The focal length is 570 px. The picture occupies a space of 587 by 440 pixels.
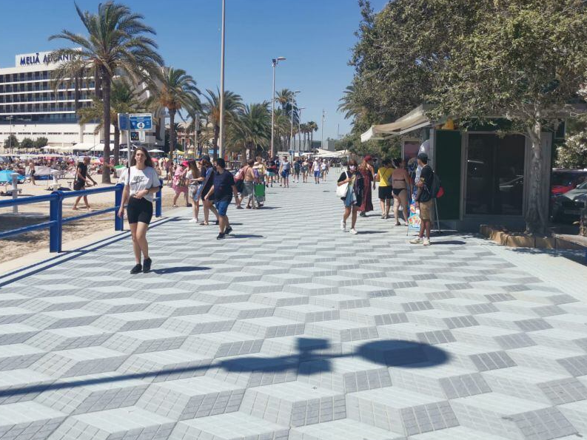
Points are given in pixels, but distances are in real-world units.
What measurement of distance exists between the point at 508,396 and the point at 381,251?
20.1ft

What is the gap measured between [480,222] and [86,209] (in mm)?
11916

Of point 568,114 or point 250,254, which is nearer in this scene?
point 250,254

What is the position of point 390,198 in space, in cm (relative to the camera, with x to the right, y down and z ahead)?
(270, -61, 1612)

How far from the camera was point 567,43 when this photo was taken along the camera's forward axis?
899 centimetres

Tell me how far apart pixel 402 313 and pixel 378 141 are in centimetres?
3393

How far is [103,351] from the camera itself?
4.51 metres

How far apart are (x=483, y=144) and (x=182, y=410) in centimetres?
1127

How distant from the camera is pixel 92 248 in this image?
9.63 metres

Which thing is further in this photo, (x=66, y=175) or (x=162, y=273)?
(x=66, y=175)

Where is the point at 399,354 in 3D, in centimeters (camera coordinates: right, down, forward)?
(84, 108, 468)

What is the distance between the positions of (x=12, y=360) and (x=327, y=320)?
279cm

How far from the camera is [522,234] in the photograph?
1108 centimetres

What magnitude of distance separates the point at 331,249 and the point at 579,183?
10.4 meters

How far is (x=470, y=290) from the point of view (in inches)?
278

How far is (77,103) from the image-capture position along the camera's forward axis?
3247 centimetres

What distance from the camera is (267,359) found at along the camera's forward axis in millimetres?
4489

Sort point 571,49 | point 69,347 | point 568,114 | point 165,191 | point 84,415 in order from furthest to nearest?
1. point 165,191
2. point 568,114
3. point 571,49
4. point 69,347
5. point 84,415

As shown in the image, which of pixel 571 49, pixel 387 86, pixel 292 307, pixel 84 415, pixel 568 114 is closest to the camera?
pixel 84 415

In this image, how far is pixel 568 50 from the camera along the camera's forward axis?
9035 mm

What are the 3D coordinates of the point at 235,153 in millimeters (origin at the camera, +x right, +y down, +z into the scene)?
(-7003, -7968, 67442)

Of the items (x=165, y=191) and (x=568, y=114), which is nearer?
(x=568, y=114)

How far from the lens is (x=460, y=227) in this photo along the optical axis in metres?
13.3
